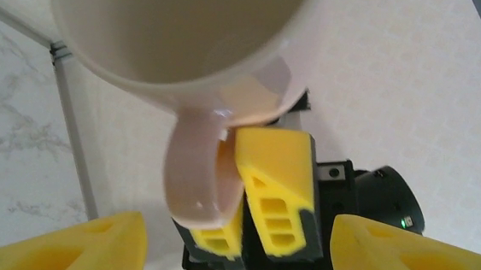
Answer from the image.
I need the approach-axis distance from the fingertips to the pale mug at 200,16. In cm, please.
Approximately 7.6 cm.
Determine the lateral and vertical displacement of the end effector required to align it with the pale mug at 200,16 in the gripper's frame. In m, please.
Left by 0.017 m, up by 0.044 m.
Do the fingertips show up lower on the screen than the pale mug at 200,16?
Yes.
